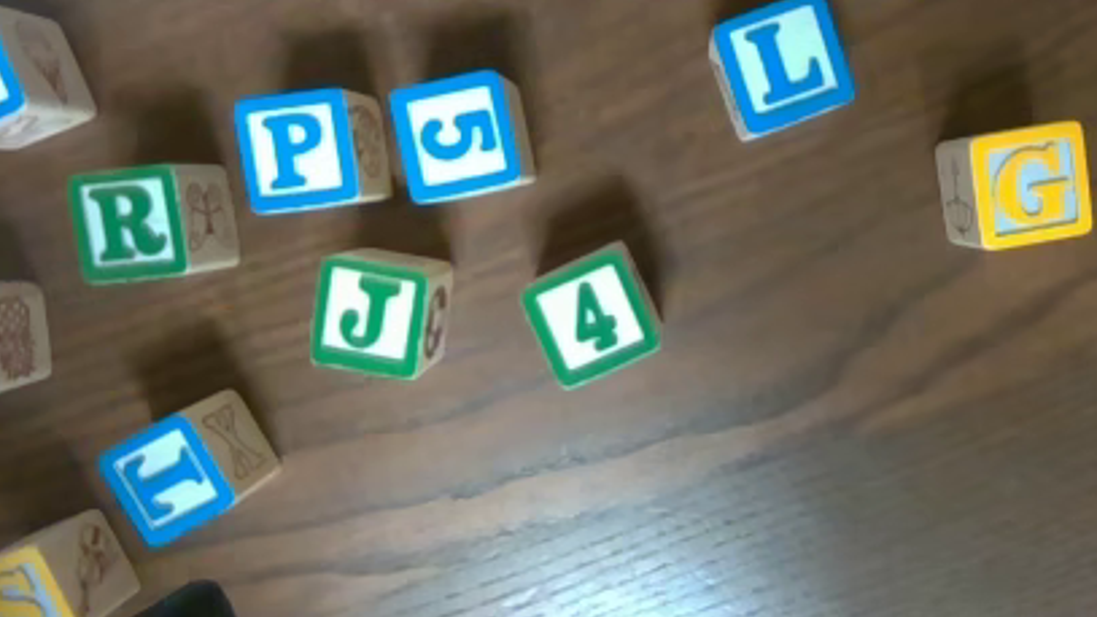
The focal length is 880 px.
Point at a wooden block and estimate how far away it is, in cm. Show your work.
Pixel: (1017, 181)
Edges: (944, 200), (1087, 176)
Apparent size = √((1087 − 944)² + (200 − 176)²) = 145 px
Physical size ≈ 3.7 cm
Depth = focal length × physical size ÷ apparent size = 880 × 3.7 ÷ 145 = 22.5 cm
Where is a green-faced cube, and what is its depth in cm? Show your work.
Pixel: (154, 211)
Edges: (148, 169), (161, 276)
Apparent size = √((161 − 148)² + (276 − 169)²) = 108 px
Physical size ≈ 2.9 cm
Depth = focal length × physical size ÷ apparent size = 880 × 2.9 ÷ 108 = 23.6 cm
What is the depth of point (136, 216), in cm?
23.4
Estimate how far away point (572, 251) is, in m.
0.264
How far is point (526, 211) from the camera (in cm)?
26.3
